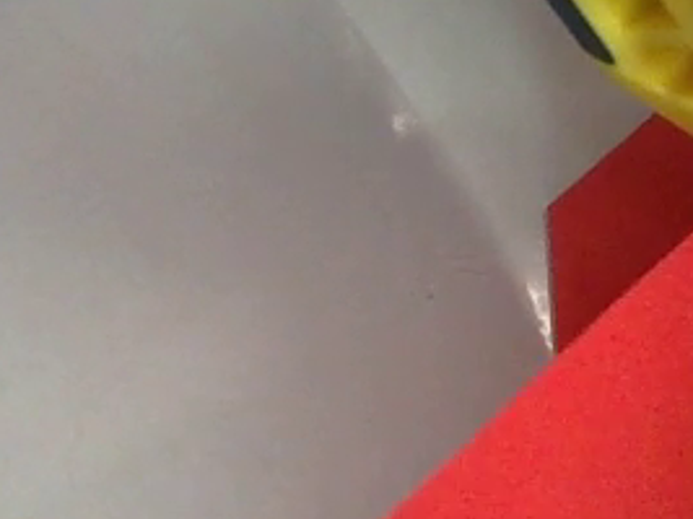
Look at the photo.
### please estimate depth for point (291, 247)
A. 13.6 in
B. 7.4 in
B

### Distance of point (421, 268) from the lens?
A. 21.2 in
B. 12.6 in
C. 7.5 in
C

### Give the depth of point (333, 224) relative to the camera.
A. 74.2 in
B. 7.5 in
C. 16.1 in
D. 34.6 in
B

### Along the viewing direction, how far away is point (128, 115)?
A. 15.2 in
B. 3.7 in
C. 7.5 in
C

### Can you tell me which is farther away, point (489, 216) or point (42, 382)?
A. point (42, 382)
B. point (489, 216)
B

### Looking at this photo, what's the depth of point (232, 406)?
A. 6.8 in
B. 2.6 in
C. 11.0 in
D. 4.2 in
A

